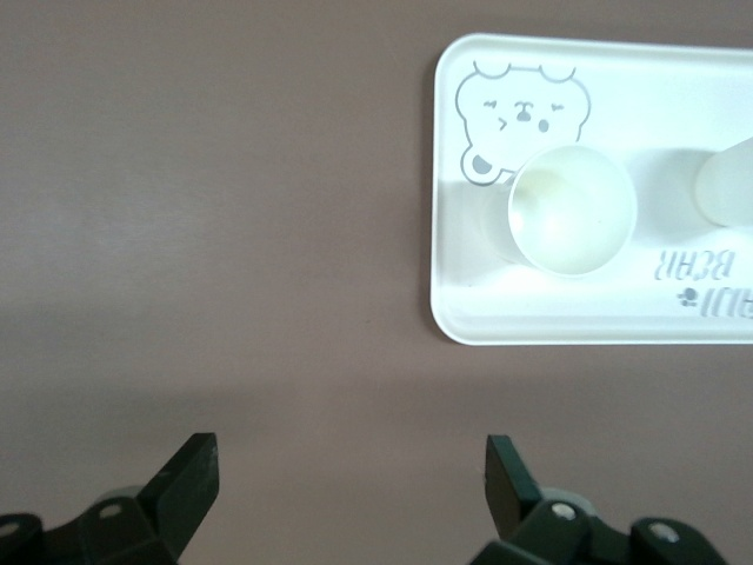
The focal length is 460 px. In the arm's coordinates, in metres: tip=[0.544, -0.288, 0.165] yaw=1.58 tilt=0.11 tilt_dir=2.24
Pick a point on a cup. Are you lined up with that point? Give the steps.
Cup: at (560, 218)
Going straight down, the gripper lands at: (345, 368)
Gap right in the picture ≈ 0.164 m
Gap up in the picture ≈ 0.107 m
Picture right, in the arm's axes = (cos(yaw), sin(yaw)) = (cos(1.58), sin(1.58)) = (-0.009, 1.000)
Picture up, in the arm's axes = (-sin(yaw), cos(yaw)) = (-1.000, -0.009)
Move = gap right × picture right + gap up × picture up = 0.164 × (-0.009, 1.000) + 0.107 × (-1.000, -0.009) = (-0.108, 0.163) m
New position = tip + move = (0.544, -0.288) + (-0.108, 0.163) = (0.436, -0.125) m
Distance to move = √((-0.108)² + 0.163²) = 0.196 m
Lined up (within 0.02 m)? 0.196 ≥ 0.02, so no
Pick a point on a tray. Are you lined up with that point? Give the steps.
Tray: at (660, 106)
Going straight down, the gripper lands at: (345, 368)
Gap right in the picture ≈ 0.246 m
Gap up in the picture ≈ 0.192 m
Picture right, in the arm's axes = (cos(yaw), sin(yaw)) = (cos(1.58), sin(1.58)) = (-0.009, 1.000)
Picture up, in the arm's axes = (-sin(yaw), cos(yaw)) = (-1.000, -0.009)
Move = gap right × picture right + gap up × picture up = 0.246 × (-0.009, 1.000) + 0.192 × (-1.000, -0.009) = (-0.194, 0.244) m
New position = tip + move = (0.544, -0.288) + (-0.194, 0.244) = (0.350, -0.044) m
Distance to move = √((-0.194)² + 0.244²) = 0.312 m
Lined up (within 0.02 m)? 0.312 ≥ 0.02, so no
